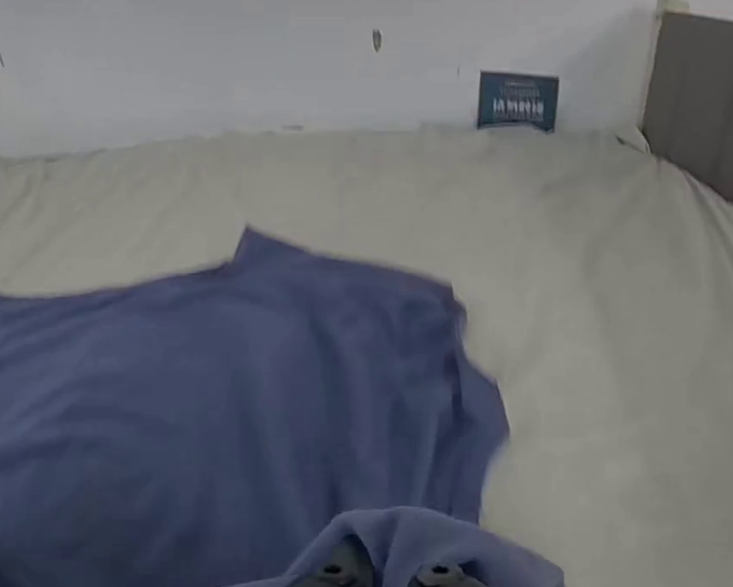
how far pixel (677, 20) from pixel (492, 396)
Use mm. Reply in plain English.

The distance separating pixel (677, 20) and pixel (492, 396) is roughly 891 mm.

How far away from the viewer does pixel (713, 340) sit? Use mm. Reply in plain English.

Pixel (713, 340) sits 356 mm from the camera.

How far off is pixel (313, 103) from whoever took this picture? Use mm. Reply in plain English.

The z-distance from the camera to pixel (313, 103) is 1025 mm.

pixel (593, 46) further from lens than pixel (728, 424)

yes

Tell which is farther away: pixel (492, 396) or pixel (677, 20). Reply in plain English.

Of pixel (492, 396) and pixel (677, 20), the more remote from the camera is pixel (677, 20).

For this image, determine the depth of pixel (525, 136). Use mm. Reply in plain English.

The estimated depth of pixel (525, 136) from the camera is 919 mm.

